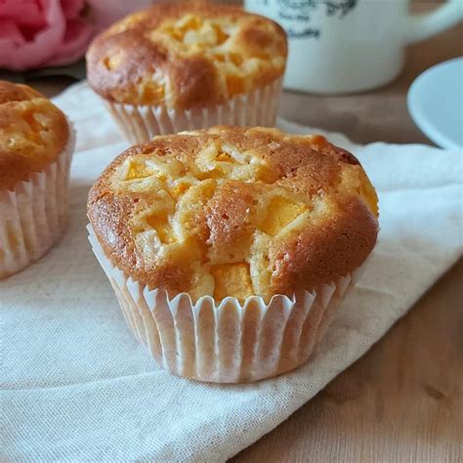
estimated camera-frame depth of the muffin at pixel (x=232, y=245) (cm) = 27.5
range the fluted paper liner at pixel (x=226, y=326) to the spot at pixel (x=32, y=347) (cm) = 5.8
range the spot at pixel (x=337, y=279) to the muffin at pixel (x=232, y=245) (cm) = 2.8
